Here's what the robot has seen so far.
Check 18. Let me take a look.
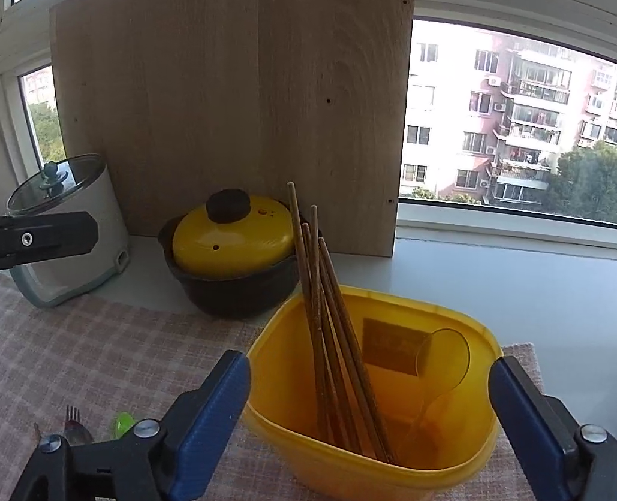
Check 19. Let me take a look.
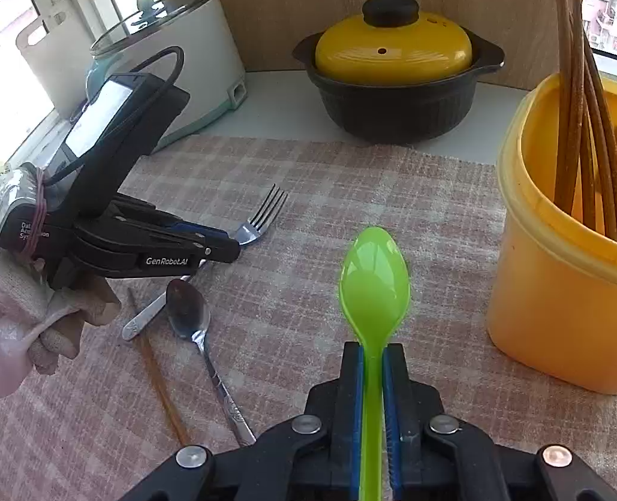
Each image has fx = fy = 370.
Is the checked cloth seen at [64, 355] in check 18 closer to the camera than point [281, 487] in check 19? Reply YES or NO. NO.
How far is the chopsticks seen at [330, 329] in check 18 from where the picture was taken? About 9.5 inches.
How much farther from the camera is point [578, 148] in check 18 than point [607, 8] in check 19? 6.4 inches.
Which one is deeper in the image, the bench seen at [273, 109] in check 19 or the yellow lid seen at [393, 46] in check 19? The bench.
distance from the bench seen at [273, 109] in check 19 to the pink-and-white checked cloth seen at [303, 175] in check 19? About 5.3 inches.
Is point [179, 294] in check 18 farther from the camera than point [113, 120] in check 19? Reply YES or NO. YES.
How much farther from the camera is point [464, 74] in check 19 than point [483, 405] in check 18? 2.4 inches.
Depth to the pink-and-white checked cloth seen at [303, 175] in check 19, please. About 13.0 inches.
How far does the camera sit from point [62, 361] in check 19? About 11.2 inches.
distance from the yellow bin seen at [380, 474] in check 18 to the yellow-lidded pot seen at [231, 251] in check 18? About 10.8 inches.
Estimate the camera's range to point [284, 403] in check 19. About 8.8 inches.
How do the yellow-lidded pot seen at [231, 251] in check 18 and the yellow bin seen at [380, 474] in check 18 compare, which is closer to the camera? The yellow bin.
